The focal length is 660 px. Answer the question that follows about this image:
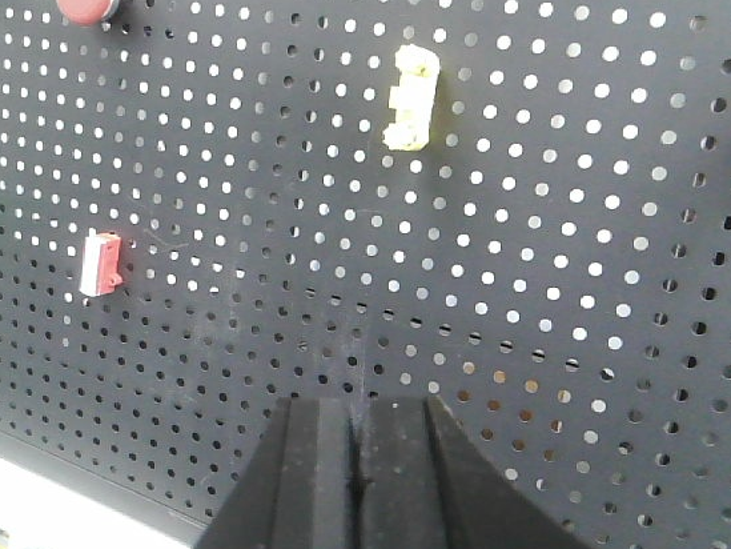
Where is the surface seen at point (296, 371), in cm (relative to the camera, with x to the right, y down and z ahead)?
(-4.1, 5.7, 38.6)

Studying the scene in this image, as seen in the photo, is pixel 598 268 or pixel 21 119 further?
pixel 21 119

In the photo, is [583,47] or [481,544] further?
[583,47]

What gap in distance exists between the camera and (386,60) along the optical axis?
1.100 feet

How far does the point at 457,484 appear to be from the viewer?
0.273 feet

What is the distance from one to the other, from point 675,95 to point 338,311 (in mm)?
195

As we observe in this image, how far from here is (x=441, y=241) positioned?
1.107 ft

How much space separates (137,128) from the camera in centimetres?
40.0

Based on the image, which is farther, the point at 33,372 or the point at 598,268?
the point at 33,372

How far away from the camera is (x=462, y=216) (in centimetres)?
33.1

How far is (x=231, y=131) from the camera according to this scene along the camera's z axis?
1.233ft

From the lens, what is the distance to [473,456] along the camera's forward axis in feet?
0.303

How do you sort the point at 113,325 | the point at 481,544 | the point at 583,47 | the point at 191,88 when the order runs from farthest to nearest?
the point at 113,325 → the point at 191,88 → the point at 583,47 → the point at 481,544

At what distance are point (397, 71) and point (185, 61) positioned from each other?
0.130m

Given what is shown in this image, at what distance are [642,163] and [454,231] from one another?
91mm

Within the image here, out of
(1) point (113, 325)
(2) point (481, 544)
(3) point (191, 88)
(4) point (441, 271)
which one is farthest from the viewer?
(1) point (113, 325)

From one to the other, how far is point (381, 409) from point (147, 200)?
33.5 cm

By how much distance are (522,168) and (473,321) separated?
0.080 meters

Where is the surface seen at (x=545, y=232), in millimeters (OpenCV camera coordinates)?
(86, -20, 317)

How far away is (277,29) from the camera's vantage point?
0.356m

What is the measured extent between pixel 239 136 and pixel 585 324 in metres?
0.212

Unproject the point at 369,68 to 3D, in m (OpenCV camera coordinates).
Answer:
(0.002, -0.106, 0.339)

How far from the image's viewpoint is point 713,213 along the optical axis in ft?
0.953
